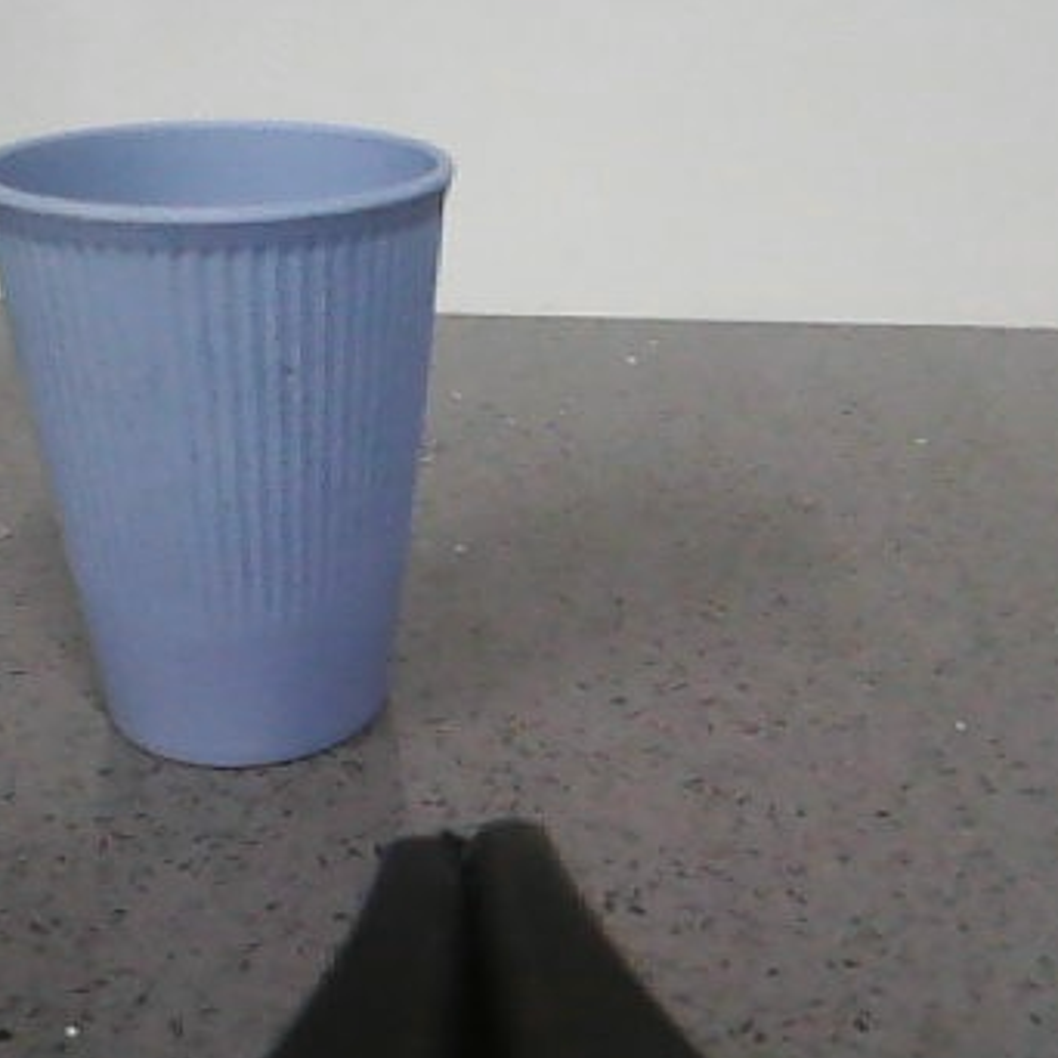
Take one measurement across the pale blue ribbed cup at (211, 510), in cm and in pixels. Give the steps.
True size ≈ 12.5 cm
Edges: (211, 125), (211, 765)
Size in the image = 765 − 125 = 640 px
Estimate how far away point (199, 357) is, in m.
0.24
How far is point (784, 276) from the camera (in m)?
0.56
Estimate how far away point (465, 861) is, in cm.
10.4
